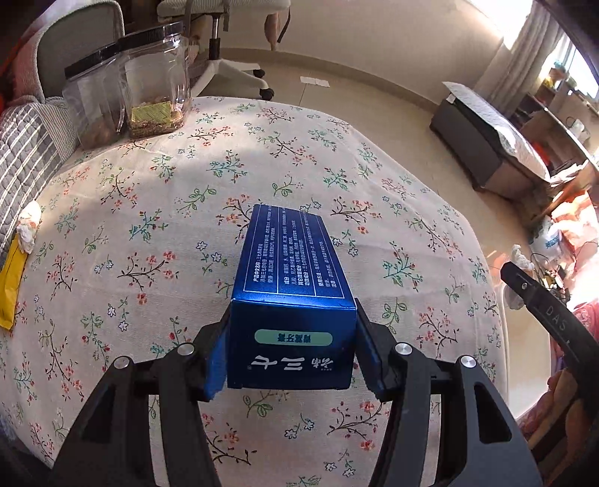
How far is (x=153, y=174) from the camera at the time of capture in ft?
0.719

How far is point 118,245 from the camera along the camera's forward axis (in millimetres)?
173

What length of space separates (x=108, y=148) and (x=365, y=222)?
367 millimetres

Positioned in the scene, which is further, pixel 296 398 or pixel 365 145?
pixel 365 145

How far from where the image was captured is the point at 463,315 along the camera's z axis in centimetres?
18.7

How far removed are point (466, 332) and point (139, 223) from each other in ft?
1.140

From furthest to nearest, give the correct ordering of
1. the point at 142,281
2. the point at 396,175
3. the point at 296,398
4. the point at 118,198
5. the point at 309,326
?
the point at 396,175, the point at 118,198, the point at 142,281, the point at 296,398, the point at 309,326

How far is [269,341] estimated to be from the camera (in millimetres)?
89

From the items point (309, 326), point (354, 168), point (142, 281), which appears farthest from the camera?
point (354, 168)

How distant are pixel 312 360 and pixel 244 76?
1064 millimetres

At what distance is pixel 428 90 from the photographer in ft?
3.867

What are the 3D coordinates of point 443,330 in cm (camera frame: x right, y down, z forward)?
(14.2, 7.8, 17.7)

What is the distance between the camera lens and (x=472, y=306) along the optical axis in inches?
7.60

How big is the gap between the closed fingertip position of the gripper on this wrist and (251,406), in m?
0.083

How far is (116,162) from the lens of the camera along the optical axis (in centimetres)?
22.1

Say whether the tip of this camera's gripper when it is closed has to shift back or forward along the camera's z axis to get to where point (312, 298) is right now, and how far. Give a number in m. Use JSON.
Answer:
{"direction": "back", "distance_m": 0.036}

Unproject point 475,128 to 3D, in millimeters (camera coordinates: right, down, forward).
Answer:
(877, -584, 750)

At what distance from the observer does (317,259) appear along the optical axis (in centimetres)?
12.3

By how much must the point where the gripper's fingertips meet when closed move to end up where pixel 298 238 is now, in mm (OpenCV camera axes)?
(2, -41, 11)

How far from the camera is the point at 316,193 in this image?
23.9 cm

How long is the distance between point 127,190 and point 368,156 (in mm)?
332

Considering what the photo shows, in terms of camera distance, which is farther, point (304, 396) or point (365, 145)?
point (365, 145)

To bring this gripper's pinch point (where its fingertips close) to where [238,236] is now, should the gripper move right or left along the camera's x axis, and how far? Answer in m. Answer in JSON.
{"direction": "left", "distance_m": 0.050}

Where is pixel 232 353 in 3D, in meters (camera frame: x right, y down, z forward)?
(-0.026, 0.044, 0.087)

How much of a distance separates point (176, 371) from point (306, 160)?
0.258 m

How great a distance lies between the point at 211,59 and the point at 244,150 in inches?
35.66

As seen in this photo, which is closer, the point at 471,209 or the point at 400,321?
the point at 400,321
